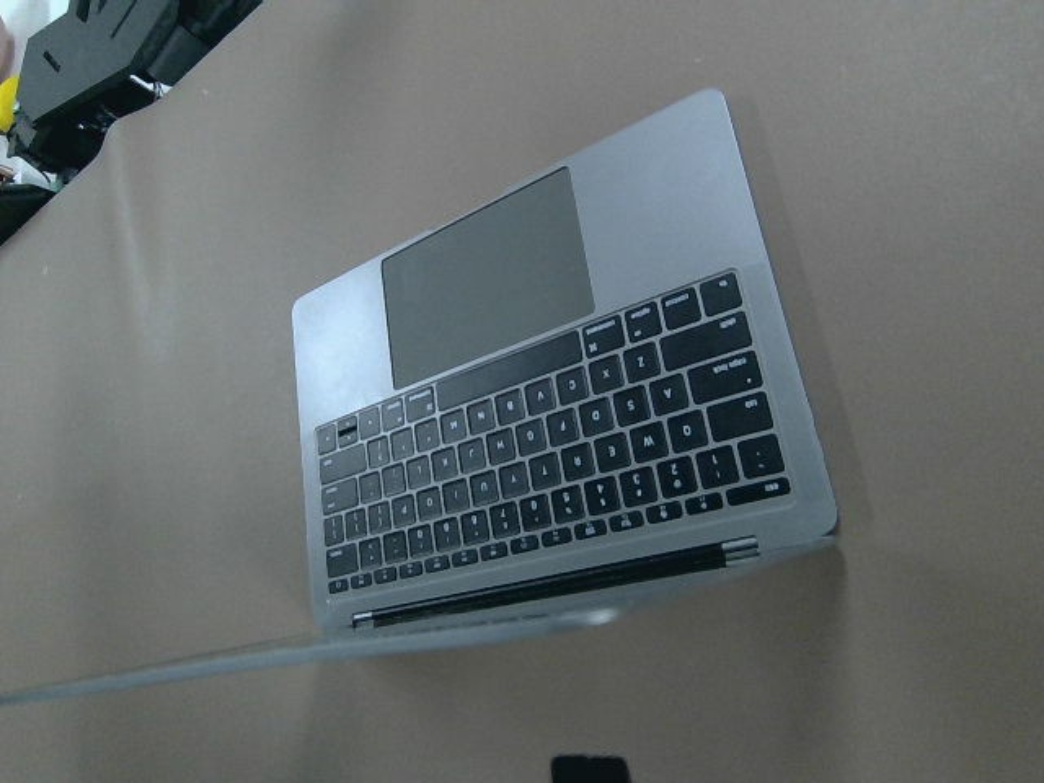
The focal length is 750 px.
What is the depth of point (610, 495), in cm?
35.0
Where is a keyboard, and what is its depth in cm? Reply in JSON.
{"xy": [625, 424], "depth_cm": 35.2}
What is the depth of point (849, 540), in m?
0.300
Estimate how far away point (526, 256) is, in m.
0.401
